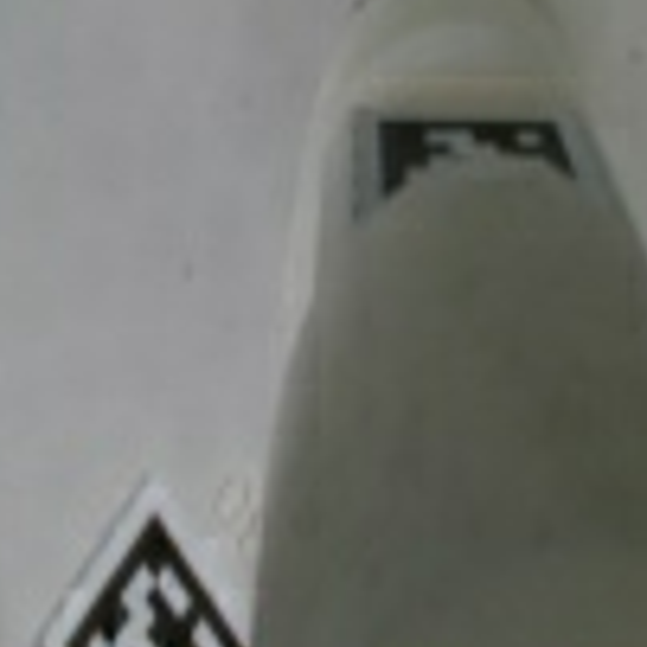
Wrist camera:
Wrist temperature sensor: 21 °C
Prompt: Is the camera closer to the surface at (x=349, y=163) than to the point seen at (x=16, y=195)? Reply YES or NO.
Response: YES

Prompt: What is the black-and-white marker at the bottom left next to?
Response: It is next to the large grey-green shape.

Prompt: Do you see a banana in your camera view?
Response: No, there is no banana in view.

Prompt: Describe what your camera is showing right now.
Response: A blurry view of a pale surface with a black-and-white patterned marker at the lower left, and a large grey-green shape on the right with another patterned marker partly visible near its top.

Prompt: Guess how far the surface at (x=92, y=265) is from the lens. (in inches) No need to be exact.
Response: 6

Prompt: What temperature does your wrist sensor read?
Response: 21 °C

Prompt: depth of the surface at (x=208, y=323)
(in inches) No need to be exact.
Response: 6

